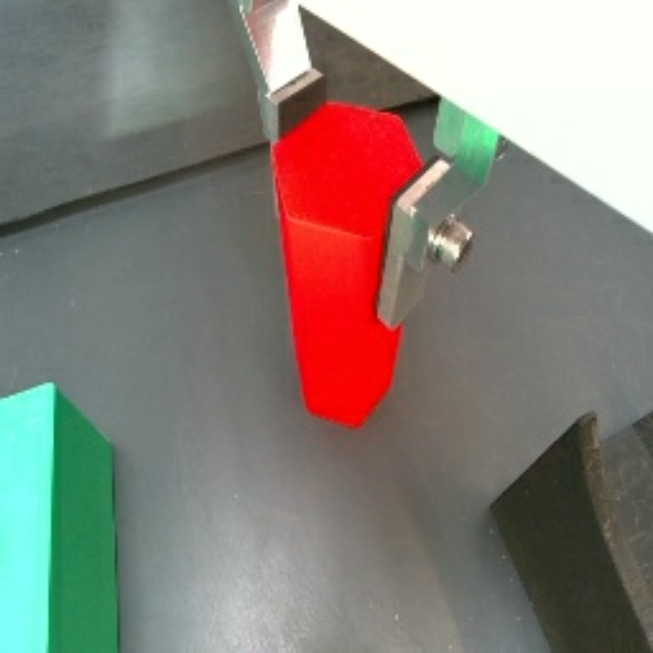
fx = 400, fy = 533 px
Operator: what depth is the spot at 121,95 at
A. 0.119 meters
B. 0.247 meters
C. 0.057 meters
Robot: B
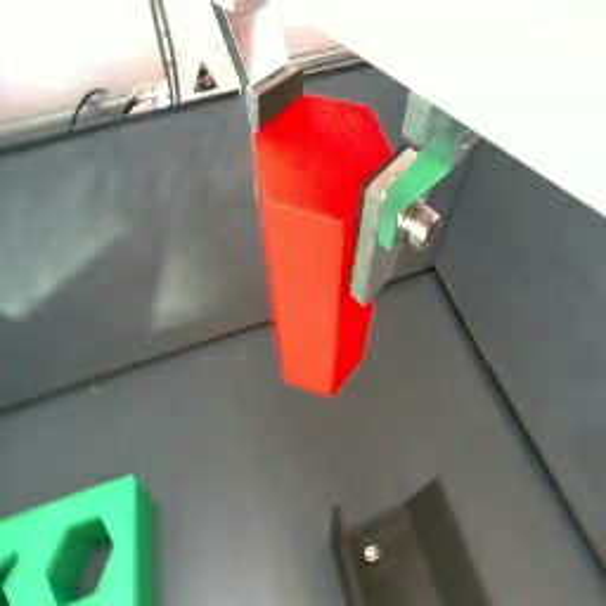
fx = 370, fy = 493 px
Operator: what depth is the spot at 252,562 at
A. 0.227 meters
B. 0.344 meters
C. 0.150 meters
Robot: B
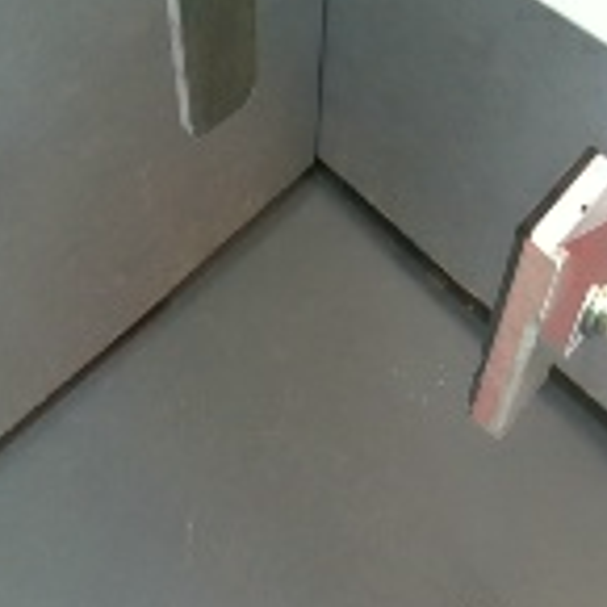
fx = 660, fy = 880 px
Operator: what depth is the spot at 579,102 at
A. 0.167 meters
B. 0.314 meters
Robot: B
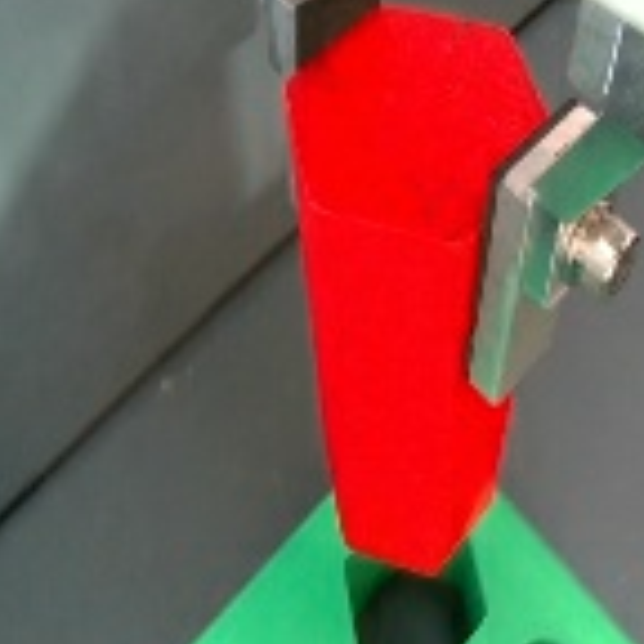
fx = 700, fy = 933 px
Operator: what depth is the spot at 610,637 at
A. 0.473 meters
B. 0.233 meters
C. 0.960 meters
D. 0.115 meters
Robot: B
